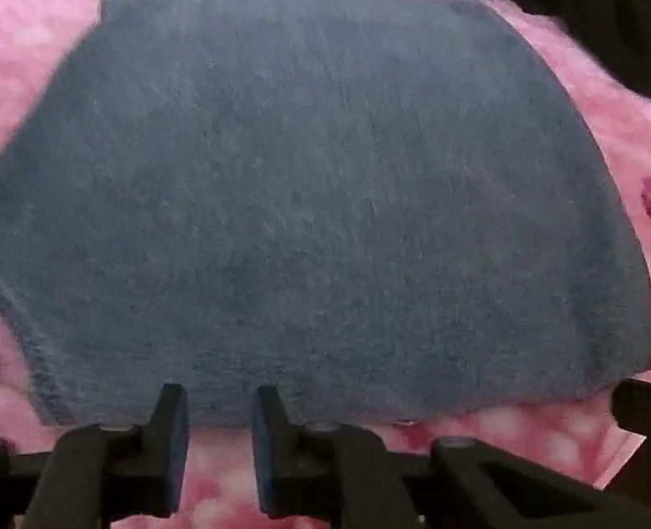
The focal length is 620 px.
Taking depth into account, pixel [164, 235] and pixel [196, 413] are 6.1 centimeters apart.
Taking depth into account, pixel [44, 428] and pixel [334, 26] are 21.9 centimeters apart.
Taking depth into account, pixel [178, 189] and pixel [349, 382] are 8.9 centimeters apart.
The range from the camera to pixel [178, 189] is 21.5 centimeters.
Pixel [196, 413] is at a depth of 18.8 centimeters.
